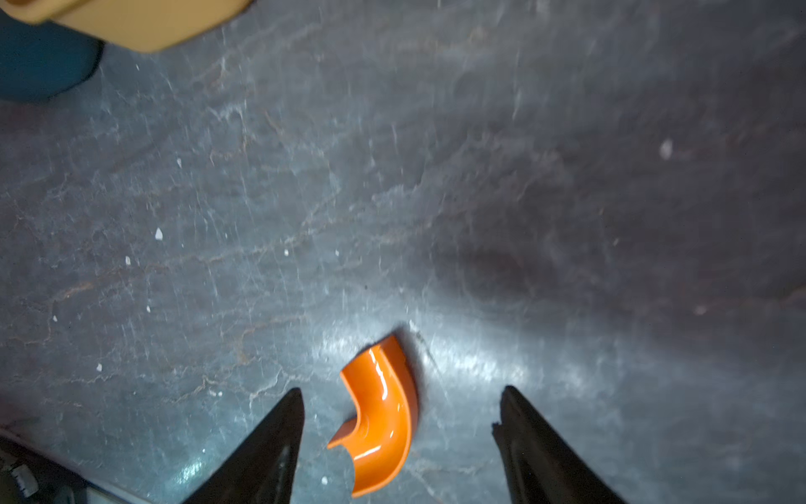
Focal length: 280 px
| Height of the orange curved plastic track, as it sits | 1.9 cm. |
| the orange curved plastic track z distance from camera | 15.8 cm. |
